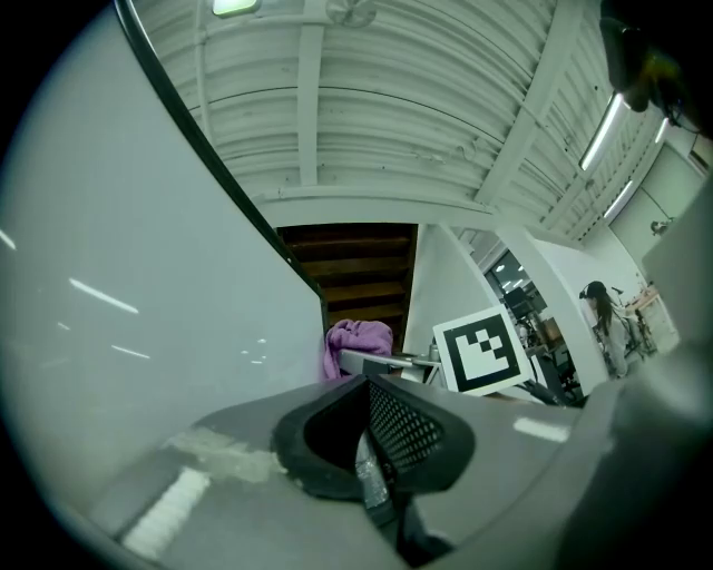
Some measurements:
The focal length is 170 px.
Looking at this photo, what's the depth of the spot at pixel (397,360)?
151 millimeters
Can you tell how far the spot at pixel (383,275) is from the camera?
1678 millimeters
Depth of the spot at pixel (404,263) from the viewer?
1669 millimeters
Which is nearer to us in this shot, the spot at pixel (238,265) or the spot at pixel (387,209)?
the spot at pixel (238,265)
Give the 3D distance separating the spot at pixel (404,263) and the spot at pixel (397,360).
1608 millimeters
distance from the spot at pixel (383,275) to the spot at pixel (374,352)?
1520 millimeters
What depth does the camera see the spot at pixel (232,263) at?
94 millimeters
